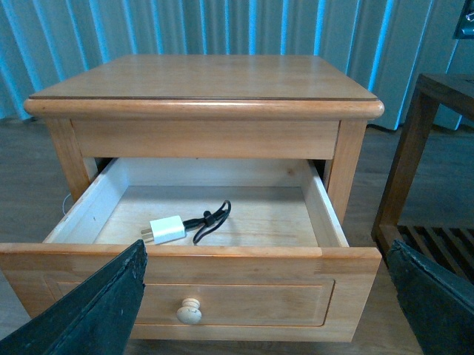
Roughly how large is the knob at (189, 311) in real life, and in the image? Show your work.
Real span ≈ 2.2 cm
Opposite edges: (177, 311), (199, 311)
Span in the image = 199 − 177 = 22 px
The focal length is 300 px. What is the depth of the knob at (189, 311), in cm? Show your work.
Distance from the camera = focal length × real span ÷ span in the image = 300 × 2.2 ÷ 22 = 30.0 cm
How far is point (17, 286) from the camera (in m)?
0.303
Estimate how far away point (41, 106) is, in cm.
38.8
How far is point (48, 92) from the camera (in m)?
0.406
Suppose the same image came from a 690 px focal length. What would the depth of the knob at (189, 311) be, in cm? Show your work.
Distance from the camera = focal length × real span ÷ span in the image = 690 × 2.2 ÷ 22 = 69.0 cm
